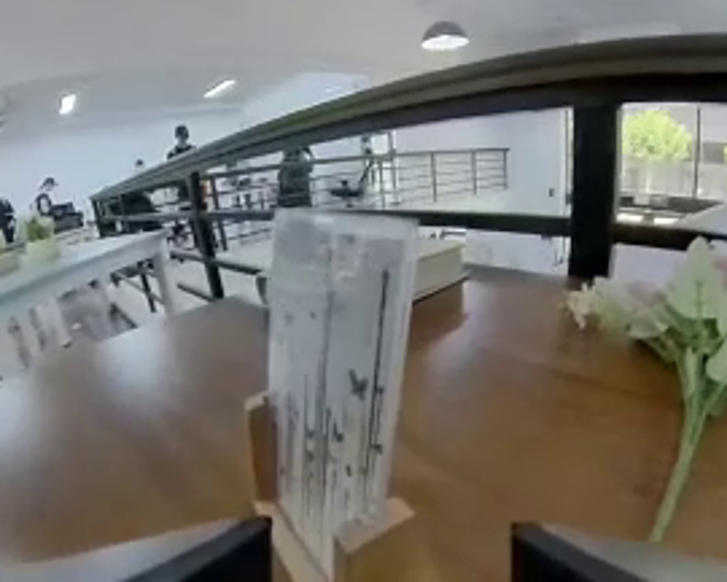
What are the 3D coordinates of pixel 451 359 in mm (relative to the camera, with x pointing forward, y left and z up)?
(315, -69, -55)

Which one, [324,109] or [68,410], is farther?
[324,109]

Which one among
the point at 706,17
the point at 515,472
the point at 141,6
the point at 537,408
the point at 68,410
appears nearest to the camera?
the point at 515,472

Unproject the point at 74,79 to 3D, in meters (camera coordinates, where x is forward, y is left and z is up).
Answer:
(3.463, 2.943, 2.170)

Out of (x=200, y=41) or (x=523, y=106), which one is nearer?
(x=523, y=106)

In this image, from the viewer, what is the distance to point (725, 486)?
0.468 ft

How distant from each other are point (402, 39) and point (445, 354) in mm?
6131

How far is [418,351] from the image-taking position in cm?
33.6

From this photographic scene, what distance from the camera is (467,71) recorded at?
1.819ft

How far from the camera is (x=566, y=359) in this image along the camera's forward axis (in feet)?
0.942

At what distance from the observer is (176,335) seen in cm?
45.8

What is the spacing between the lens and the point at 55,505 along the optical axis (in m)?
0.203

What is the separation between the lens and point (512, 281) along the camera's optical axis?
0.485m

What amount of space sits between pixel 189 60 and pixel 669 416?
4941 millimetres

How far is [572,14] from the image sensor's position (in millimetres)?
4962

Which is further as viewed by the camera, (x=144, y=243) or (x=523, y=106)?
(x=144, y=243)

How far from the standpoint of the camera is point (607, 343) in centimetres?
29.8

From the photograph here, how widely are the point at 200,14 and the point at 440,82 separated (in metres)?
4.566

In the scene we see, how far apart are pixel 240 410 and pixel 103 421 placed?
4.81 inches

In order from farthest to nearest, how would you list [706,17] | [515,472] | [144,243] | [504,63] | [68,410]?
[706,17] → [144,243] → [504,63] → [68,410] → [515,472]

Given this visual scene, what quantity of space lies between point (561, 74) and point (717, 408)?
17.14 inches

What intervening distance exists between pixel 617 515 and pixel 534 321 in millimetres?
228

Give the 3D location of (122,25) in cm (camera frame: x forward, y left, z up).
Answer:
(339.1, 240.5, 265.1)
